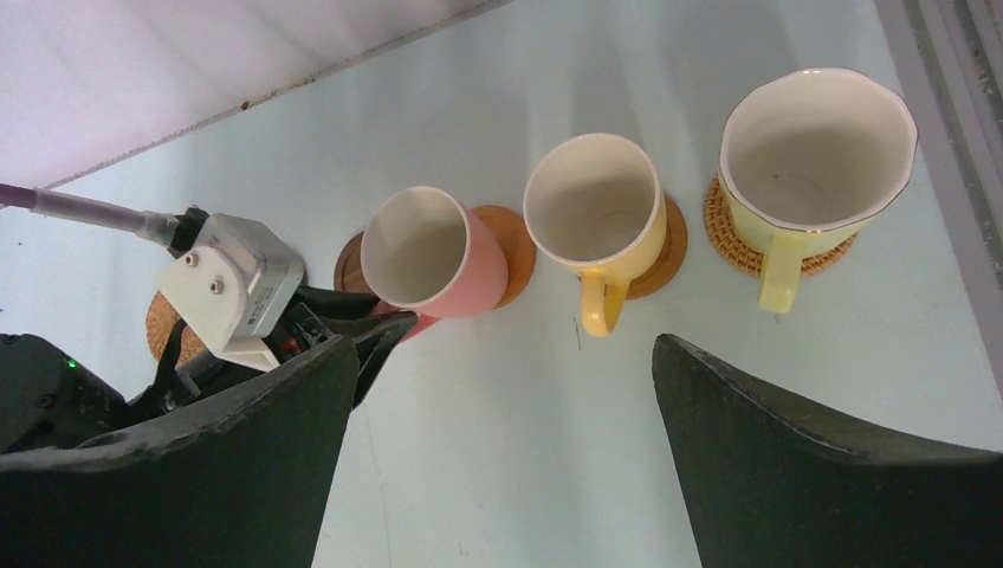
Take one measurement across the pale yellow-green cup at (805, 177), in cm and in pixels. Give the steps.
Real size ≈ 8.2 cm
Opposite edges: (734, 110), (859, 229)
Apparent size = √((859 - 734)² + (229 - 110)²) = 173 px
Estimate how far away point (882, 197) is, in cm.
23.1
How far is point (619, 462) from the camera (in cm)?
36.6
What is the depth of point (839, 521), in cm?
6.6
